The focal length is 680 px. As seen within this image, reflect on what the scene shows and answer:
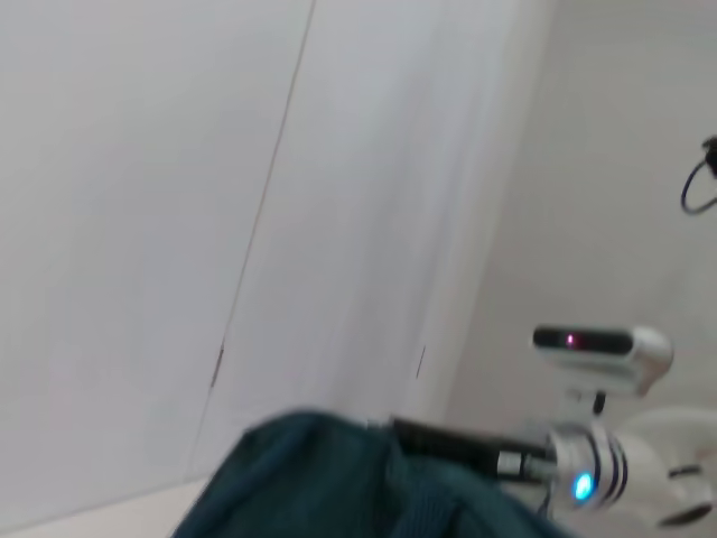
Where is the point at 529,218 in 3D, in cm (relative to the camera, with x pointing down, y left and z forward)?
(-14.4, -47.3, 182.1)

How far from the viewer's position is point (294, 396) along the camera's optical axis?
3.065 feet

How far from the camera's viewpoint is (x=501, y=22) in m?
1.36

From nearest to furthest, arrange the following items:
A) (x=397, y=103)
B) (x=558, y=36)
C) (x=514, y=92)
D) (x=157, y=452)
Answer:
(x=157, y=452) < (x=397, y=103) < (x=514, y=92) < (x=558, y=36)

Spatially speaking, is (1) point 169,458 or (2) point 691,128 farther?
(2) point 691,128

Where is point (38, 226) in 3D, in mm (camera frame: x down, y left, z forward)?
(-32, 223, 491)

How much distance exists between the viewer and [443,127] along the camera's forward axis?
1.20 meters

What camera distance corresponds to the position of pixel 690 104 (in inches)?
68.10

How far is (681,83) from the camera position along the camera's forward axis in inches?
68.49

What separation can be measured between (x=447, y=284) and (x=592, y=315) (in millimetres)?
488

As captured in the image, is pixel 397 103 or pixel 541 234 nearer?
pixel 397 103

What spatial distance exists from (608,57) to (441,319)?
0.85 metres

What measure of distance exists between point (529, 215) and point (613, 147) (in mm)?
270

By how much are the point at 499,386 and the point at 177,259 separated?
133.3 cm

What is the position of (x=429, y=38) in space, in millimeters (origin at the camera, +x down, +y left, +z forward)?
(-356, -119, 1045)

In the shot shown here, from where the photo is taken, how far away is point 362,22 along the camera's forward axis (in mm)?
838

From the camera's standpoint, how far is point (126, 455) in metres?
0.64

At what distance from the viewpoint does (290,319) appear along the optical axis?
0.87 m

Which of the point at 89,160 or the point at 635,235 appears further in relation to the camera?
the point at 635,235

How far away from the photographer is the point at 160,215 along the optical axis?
60.2 centimetres

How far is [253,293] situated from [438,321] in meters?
0.80

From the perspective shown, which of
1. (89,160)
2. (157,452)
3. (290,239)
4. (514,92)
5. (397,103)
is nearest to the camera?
(89,160)

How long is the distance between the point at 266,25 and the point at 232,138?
0.379ft
